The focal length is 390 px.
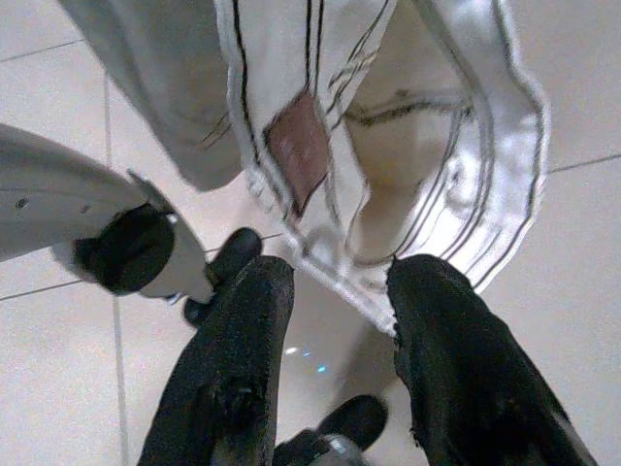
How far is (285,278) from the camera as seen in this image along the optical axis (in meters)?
0.094

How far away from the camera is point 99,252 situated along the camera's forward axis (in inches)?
12.58

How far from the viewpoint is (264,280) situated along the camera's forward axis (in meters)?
0.083

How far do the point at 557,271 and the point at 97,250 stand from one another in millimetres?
652

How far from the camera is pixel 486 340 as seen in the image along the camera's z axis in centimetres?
6.6

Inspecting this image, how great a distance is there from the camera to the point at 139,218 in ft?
1.113

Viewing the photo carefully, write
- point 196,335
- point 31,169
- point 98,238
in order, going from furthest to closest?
point 98,238
point 31,169
point 196,335

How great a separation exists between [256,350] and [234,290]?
16 millimetres

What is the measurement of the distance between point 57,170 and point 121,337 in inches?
20.65

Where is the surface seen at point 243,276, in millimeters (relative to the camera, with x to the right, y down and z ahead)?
(-15, 10, 84)

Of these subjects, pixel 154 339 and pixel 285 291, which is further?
pixel 154 339

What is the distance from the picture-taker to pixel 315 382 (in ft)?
2.061

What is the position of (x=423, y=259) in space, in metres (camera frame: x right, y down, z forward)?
(0.027, 0.008, 0.094)

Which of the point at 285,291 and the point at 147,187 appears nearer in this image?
the point at 285,291

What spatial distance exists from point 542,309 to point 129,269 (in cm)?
59.9

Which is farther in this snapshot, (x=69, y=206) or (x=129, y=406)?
(x=129, y=406)

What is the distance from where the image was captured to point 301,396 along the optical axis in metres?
0.628

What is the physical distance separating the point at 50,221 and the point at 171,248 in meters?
0.133

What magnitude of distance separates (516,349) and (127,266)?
0.332 meters

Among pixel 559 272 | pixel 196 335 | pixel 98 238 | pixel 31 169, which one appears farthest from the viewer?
pixel 559 272

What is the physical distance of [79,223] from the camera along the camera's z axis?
29.0cm

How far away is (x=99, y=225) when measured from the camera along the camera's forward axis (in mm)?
313

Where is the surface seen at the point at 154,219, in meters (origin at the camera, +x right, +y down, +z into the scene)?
(-0.141, -0.007, 0.352)
